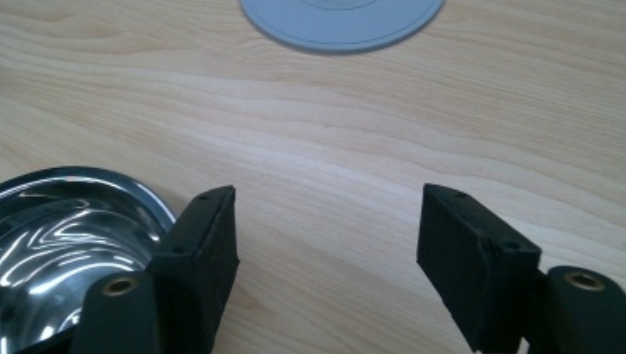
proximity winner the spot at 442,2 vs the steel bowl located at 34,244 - the steel bowl located at 34,244
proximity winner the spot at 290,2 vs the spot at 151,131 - the spot at 151,131
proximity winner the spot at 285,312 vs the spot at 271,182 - the spot at 285,312
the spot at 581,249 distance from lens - 0.19m
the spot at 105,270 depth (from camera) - 0.18m
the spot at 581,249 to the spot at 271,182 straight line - 0.16m
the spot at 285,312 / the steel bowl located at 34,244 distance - 0.13m
